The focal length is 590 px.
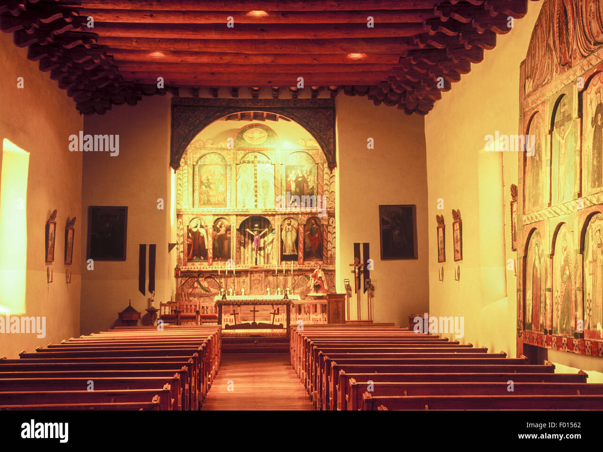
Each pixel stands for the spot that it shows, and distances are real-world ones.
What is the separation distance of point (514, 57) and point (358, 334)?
4.51m

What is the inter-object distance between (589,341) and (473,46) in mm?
4955

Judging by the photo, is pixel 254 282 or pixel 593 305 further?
pixel 254 282

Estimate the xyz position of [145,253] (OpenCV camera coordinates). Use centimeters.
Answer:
(-368, 64, 1387)

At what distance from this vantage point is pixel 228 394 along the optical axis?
7.81 metres

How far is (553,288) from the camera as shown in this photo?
6.66 m

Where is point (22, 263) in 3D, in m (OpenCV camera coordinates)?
(-4.61, 0.62, 9.71)

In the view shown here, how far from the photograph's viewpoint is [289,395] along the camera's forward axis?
7.72 meters

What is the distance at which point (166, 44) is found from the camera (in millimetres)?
10233

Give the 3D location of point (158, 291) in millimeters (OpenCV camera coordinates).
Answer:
(-3368, 1539, 13857)

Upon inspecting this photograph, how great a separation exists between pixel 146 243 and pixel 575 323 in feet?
33.6

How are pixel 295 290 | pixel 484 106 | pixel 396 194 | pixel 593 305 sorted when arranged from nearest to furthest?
pixel 593 305 → pixel 484 106 → pixel 396 194 → pixel 295 290

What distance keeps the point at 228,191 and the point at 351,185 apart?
16.4 feet

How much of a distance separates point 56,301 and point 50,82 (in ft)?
13.7

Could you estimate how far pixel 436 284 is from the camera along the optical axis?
11.8m

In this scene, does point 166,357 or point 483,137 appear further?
point 483,137

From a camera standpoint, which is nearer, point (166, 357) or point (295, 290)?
point (166, 357)

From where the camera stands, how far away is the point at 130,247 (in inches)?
548

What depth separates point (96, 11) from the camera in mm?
8802

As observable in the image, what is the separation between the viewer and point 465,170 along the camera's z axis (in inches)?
396

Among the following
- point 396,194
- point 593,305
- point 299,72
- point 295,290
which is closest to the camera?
point 593,305

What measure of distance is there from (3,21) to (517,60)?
728cm

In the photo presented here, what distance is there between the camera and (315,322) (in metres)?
14.8
